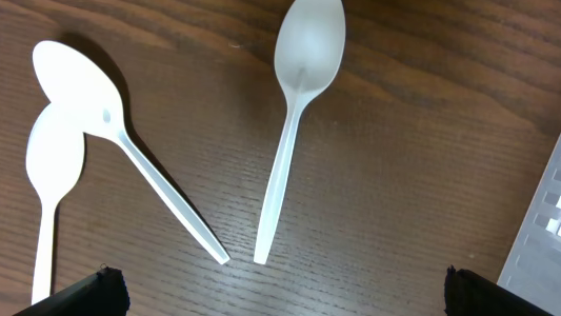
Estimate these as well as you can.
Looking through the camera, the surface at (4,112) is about 22 cm away.
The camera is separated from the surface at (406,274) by 22 cm.
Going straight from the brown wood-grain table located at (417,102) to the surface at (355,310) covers 14 cm.
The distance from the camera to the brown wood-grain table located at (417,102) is 20 cm.
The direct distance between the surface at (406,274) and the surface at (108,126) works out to 21 cm.
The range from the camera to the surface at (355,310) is 22 cm.
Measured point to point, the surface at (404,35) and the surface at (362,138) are 6 cm apart.
